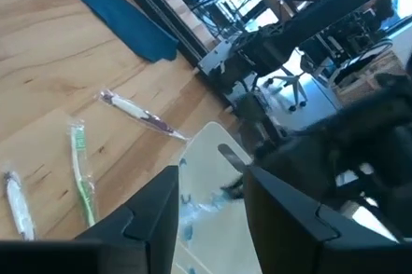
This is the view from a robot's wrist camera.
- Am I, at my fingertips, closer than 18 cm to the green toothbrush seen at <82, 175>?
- no
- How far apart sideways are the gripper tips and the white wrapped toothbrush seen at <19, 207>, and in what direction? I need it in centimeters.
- For the white wrapped toothbrush seen at <19, 207>: 16.6 cm left.
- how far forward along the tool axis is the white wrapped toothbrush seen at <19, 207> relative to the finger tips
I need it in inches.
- It's 5.3 in.
